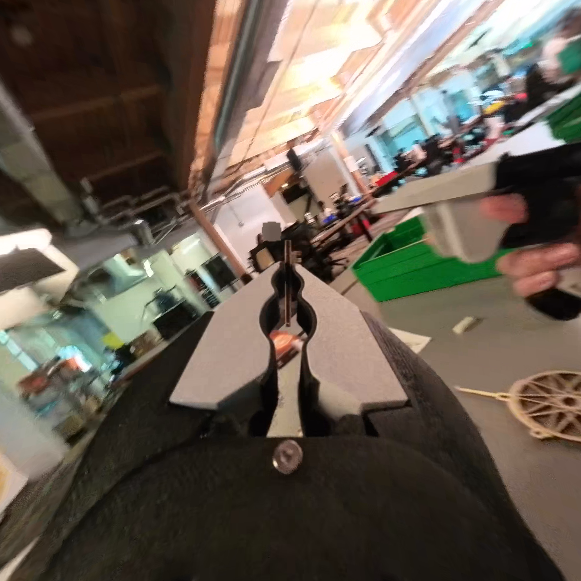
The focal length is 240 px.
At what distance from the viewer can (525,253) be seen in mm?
176

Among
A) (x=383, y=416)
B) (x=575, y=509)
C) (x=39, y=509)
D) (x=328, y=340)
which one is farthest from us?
(x=39, y=509)

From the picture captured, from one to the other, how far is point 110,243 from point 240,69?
144.73 inches

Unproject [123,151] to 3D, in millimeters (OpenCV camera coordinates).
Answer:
(-2536, -2112, 3713)

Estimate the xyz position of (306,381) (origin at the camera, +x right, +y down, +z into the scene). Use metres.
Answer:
(0.005, 0.029, 0.078)

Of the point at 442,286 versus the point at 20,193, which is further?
the point at 20,193

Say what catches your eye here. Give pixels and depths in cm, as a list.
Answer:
- desk (471, 352): 28.6 cm

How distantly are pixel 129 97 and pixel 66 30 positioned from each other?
1.988ft

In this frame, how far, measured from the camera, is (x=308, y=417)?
325 mm

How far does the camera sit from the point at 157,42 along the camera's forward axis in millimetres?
2670

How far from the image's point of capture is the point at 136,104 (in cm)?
326.0

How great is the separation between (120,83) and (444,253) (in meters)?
3.842

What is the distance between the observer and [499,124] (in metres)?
4.100

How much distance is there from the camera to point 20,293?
613 mm

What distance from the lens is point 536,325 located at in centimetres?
26.7

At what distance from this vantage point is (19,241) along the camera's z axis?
17.77 inches

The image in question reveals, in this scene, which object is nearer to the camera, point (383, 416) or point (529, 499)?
point (383, 416)

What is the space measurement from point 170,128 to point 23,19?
1.760 meters
